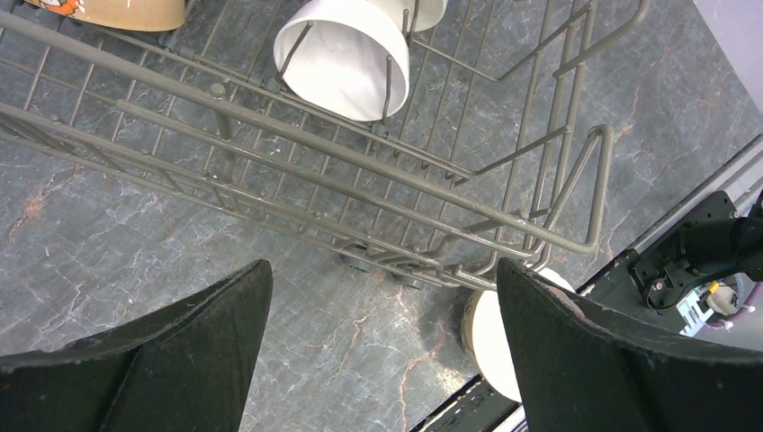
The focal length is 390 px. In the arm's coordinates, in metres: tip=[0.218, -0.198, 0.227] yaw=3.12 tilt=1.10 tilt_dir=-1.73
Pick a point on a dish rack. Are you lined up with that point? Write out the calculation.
Dish rack: at (427, 159)
Where the gripper would land, going straight down: (322, 283)
Offset right in the image ≈ 0.103 m
Offset up in the image ≈ 0.127 m
Image right, in the arm's axes = (cos(yaw), sin(yaw)) = (cos(3.12), sin(3.12)) = (-1.000, 0.022)
Image up, in the arm's axes = (-sin(yaw), cos(yaw)) = (-0.022, -1.000)
Move = offset right × image right + offset up × image up = 0.103 × (-1.000, 0.022) + 0.127 × (-0.022, -1.000) = (-0.106, -0.125) m
Target = tip + move = (0.218, -0.198) + (-0.106, -0.125) = (0.112, -0.323) m
Distance to move = √((-0.106)² + (-0.125)²) = 0.164 m
Lined up (within 0.02 m)? 0.164 ≥ 0.02, so no
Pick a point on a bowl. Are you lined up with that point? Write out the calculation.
Bowl: at (335, 72)
Where the gripper would land, going straight down: (322, 283)
Offset right in the image ≈ 0.000 m
Offset up in the image ≈ 0.182 m
Image right, in the arm's axes = (cos(yaw), sin(yaw)) = (cos(3.12), sin(3.12)) = (-1.000, 0.022)
Image up, in the arm's axes = (-sin(yaw), cos(yaw)) = (-0.022, -1.000)
Move = offset right × image right + offset up × image up = 0.000 × (-1.000, 0.022) + 0.182 × (-0.022, -1.000) = (-0.004, -0.182) m
Target = tip + move = (0.218, -0.198) + (-0.004, -0.182) = (0.214, -0.380) m
Distance to move = √((-0.004)² + (-0.182)²) = 0.182 m
Lined up (within 0.02 m)? 0.182 ≥ 0.02, so no
